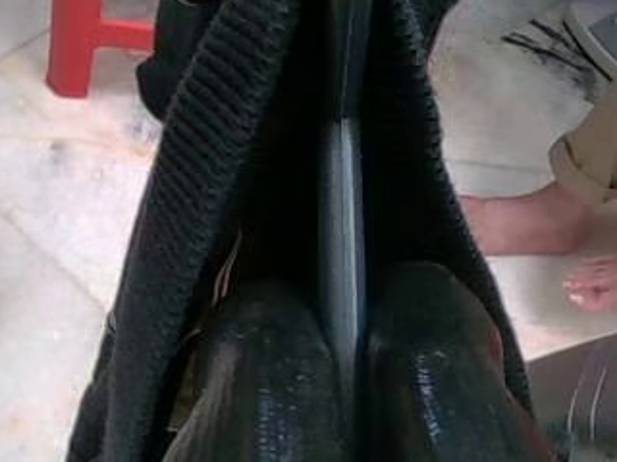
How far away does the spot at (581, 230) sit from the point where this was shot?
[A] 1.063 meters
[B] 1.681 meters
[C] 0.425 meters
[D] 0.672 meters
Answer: [A]
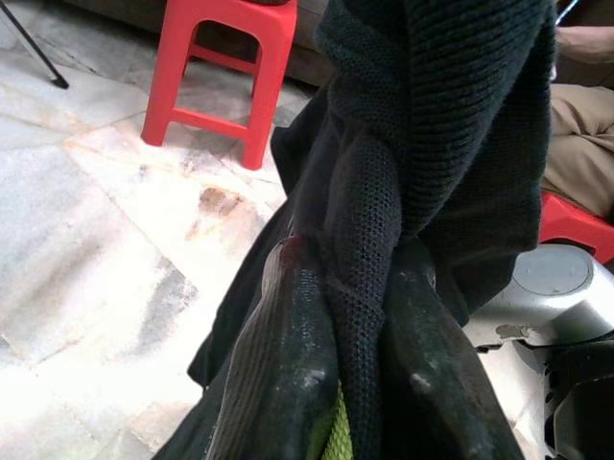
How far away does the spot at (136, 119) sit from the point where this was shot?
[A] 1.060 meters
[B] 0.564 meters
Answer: [A]
